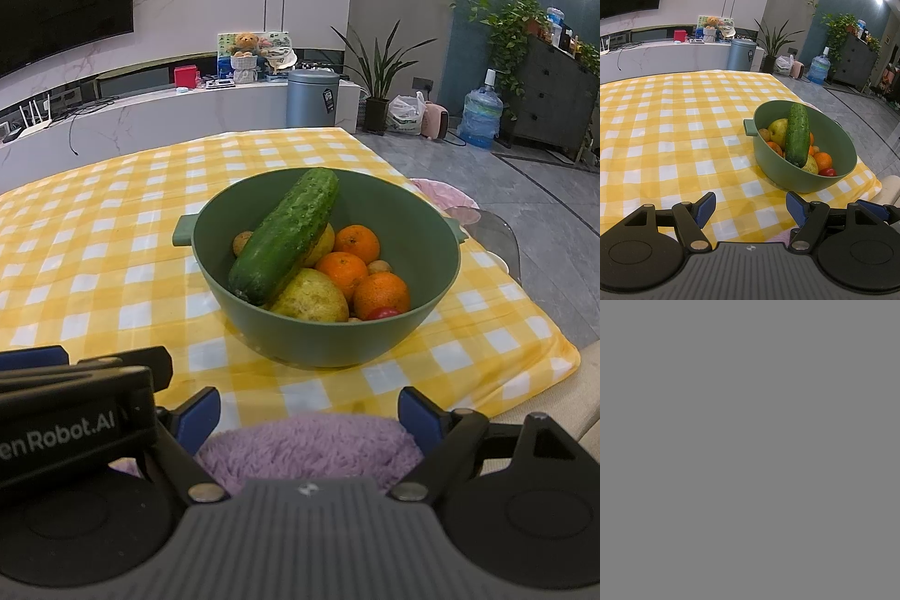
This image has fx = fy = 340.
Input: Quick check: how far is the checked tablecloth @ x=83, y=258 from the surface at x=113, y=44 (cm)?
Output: 174.0 centimeters
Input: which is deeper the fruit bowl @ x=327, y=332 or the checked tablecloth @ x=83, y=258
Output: The checked tablecloth
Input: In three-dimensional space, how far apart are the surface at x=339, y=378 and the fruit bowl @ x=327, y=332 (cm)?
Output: 7.3 centimeters
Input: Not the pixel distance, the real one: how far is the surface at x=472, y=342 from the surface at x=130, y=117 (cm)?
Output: 172.6 centimeters
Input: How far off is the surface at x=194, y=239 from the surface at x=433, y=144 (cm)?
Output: 207.0 centimeters
